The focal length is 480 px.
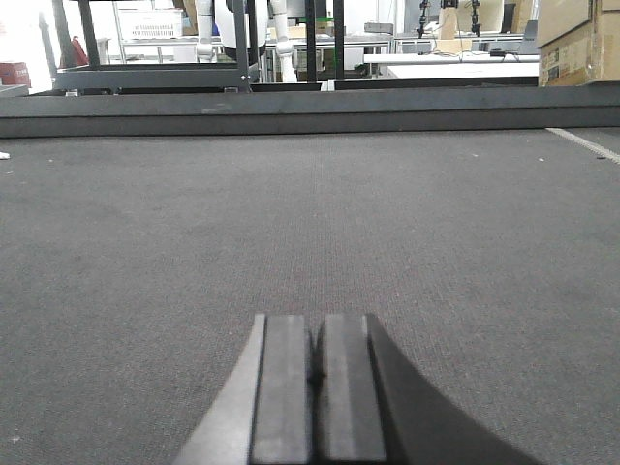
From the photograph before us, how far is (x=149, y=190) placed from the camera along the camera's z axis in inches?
25.75

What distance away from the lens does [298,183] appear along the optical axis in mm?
664

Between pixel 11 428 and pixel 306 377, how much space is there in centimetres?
26.8

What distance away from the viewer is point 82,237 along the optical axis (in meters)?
0.517

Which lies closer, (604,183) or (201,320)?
(201,320)

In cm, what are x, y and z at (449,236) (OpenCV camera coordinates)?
(14.3, 2.2, 49.2)

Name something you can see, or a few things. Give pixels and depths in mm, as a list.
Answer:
- cardboard box [581,39]: 872 mm

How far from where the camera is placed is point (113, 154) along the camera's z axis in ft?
2.693

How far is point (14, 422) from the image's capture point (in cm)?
27.9

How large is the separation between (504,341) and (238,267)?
0.233m

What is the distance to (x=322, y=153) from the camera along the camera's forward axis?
31.41 inches

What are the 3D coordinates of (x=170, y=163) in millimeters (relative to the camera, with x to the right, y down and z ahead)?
(-225, -85, 772)

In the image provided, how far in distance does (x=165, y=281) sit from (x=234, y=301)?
7.7cm

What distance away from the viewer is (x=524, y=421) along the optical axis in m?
0.269

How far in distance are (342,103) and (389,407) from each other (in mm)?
848

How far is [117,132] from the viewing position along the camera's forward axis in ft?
3.084

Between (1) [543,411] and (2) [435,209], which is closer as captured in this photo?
(1) [543,411]

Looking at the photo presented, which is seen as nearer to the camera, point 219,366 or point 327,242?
point 219,366
